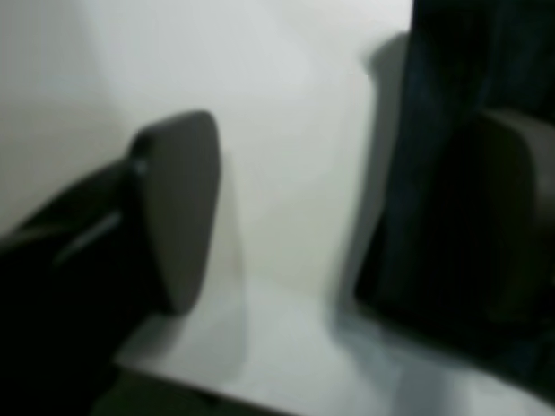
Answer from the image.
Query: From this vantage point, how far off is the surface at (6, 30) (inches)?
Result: approx. 5.0 inches
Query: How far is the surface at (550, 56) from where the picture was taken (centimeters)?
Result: approx. 10.5 centimeters
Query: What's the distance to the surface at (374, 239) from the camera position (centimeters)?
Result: approx. 11.0 centimeters
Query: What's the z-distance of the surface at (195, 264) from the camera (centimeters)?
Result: approx. 10.2 centimeters
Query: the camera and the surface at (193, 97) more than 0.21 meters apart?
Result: no
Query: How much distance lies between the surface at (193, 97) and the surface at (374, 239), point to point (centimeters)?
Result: approx. 5.8 centimeters
